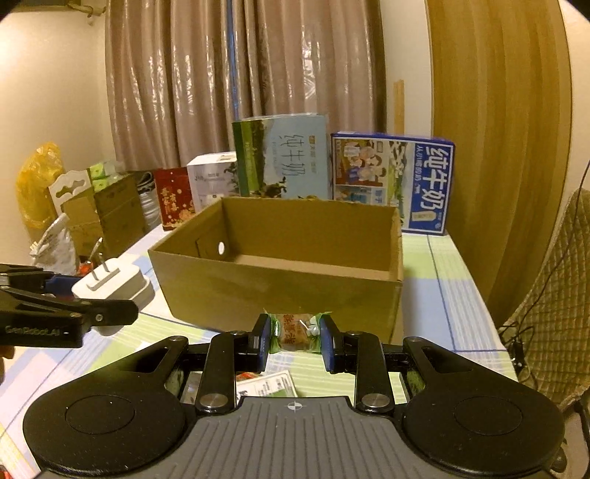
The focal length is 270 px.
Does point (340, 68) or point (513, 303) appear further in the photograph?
point (340, 68)

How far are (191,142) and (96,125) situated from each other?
0.849 meters

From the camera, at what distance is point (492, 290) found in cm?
75.7

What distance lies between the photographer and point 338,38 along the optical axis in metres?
1.129

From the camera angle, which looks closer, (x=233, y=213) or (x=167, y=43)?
(x=233, y=213)

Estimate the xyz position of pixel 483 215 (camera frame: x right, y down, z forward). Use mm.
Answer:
(542, -112, 647)

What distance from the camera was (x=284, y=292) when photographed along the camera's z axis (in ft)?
1.007

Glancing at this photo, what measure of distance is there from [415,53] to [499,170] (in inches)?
16.47

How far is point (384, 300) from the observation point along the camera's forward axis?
274 millimetres

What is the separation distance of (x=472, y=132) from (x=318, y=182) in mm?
432

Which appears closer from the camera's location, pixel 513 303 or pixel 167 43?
pixel 513 303

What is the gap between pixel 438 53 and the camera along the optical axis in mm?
468

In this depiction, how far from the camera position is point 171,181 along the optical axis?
64.9 cm

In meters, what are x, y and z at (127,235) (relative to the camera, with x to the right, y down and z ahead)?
(-0.871, -0.099, 1.259)

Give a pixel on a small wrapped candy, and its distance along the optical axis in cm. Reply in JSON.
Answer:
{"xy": [293, 332], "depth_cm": 12.7}

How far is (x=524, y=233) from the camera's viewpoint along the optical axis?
640 mm

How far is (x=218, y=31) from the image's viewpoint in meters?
1.161

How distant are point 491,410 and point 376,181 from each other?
0.598m

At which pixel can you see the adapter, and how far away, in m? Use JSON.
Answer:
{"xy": [113, 286], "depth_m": 0.171}

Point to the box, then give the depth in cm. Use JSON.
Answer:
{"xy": [280, 291], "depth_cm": 30.8}
